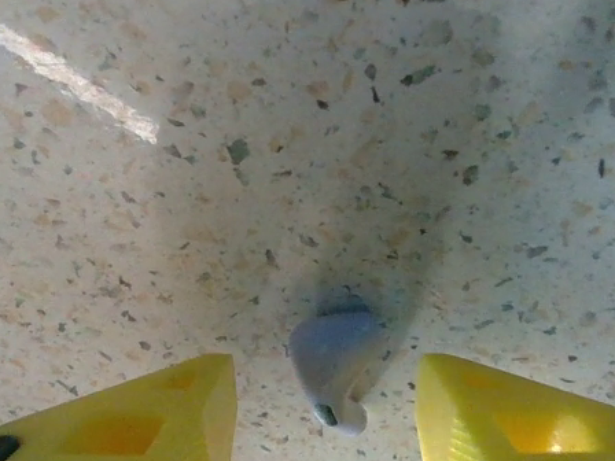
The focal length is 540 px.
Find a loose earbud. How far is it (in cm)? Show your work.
Position in the image: (335, 369)
Endpoints: (318, 419), (347, 298)
Size in the image = √((347 - 318)² + (419 - 298)²) = 124 px
True size ≈ 2.2 cm
Distance from the camera = focal length · true size / size in the image = 540 · 2.2 / 124 = 9.6 cm
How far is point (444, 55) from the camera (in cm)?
7.2
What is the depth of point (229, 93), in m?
0.08
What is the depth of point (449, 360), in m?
0.08
